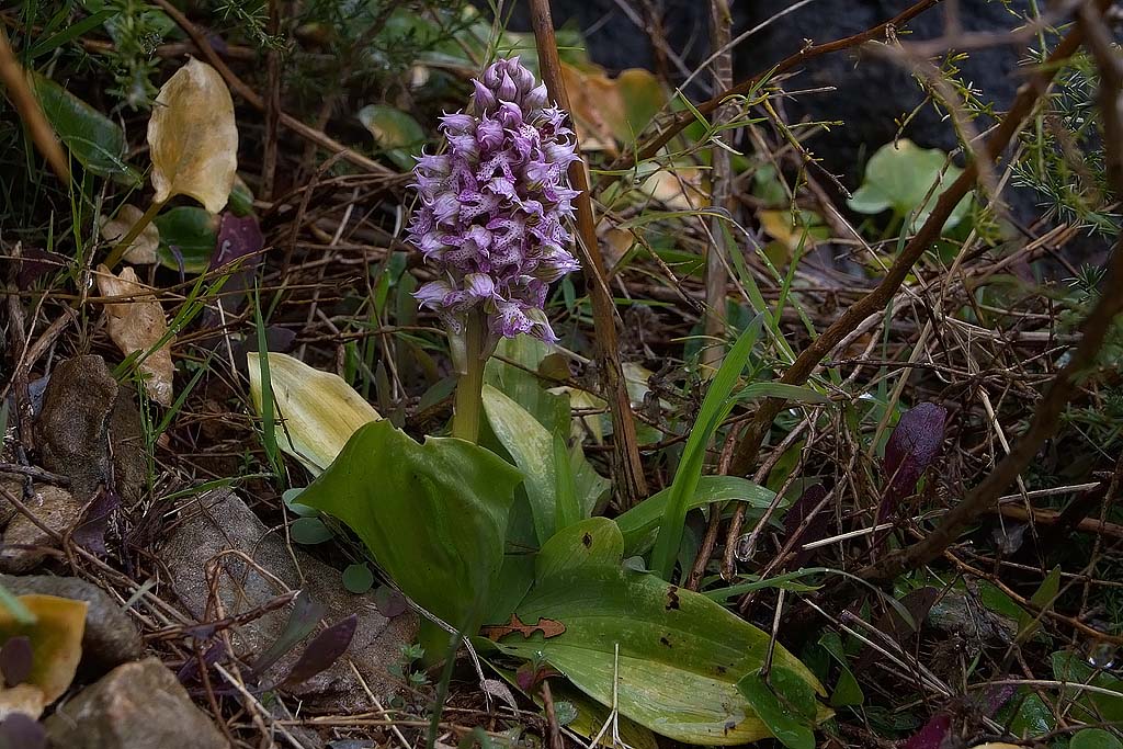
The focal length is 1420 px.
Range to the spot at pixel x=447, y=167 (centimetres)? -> 39
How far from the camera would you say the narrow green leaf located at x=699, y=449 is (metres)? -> 0.39
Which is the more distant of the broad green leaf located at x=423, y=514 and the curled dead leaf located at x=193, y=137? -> curled dead leaf
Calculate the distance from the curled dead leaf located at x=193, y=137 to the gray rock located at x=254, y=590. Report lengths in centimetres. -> 17
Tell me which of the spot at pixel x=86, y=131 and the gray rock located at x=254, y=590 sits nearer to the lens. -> gray rock located at x=254, y=590
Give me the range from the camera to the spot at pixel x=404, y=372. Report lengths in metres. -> 0.50
